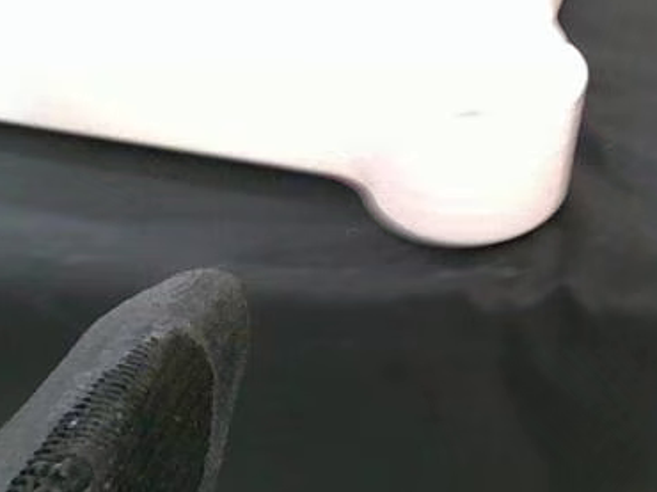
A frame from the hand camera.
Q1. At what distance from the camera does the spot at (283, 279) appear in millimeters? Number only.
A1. 187

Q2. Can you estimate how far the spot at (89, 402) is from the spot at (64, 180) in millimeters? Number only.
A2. 170

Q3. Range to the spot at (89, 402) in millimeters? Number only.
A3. 71

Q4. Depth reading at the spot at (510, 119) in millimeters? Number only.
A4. 169

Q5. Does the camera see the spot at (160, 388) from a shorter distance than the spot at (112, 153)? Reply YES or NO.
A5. YES

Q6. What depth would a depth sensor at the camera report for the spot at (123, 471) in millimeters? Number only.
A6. 70

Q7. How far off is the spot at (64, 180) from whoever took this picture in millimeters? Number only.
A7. 227

